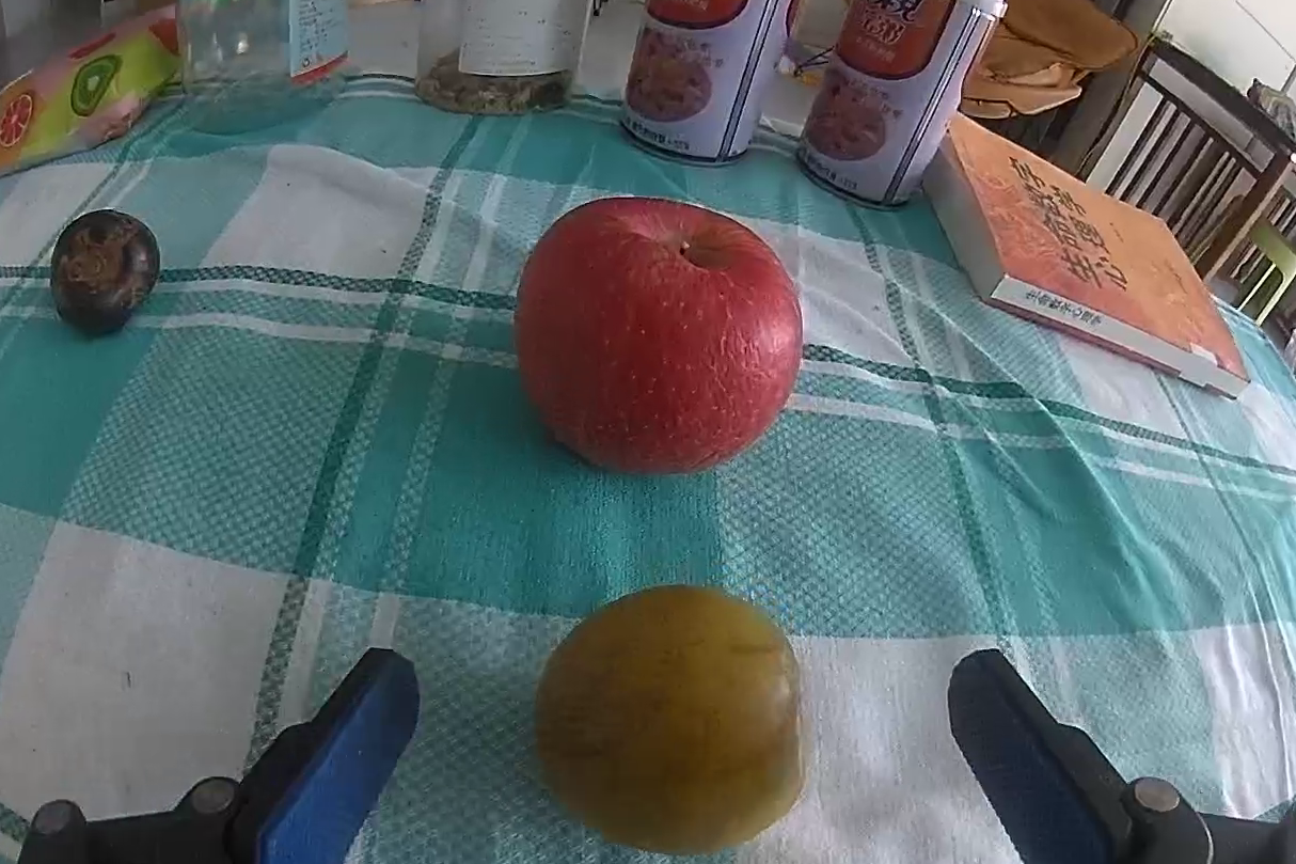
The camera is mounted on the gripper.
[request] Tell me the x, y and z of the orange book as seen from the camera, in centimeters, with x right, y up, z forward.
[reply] (17.1, 10.4, 26.1)
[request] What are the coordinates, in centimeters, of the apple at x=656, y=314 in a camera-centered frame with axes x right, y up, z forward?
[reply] (-0.5, 3.1, 12.9)
